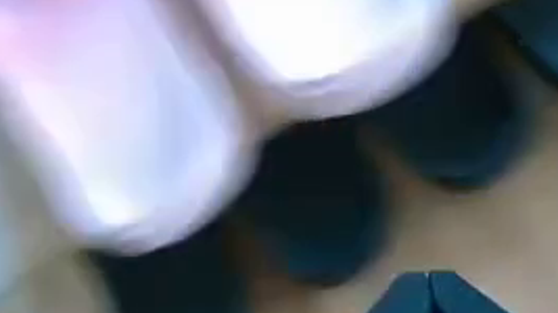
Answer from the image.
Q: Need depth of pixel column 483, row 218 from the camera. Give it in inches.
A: 14.6 inches
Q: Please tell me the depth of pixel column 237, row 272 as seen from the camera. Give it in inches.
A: 16.6 inches
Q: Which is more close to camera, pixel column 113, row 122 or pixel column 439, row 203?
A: pixel column 113, row 122
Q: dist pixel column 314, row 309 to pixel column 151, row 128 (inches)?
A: 6.3 inches
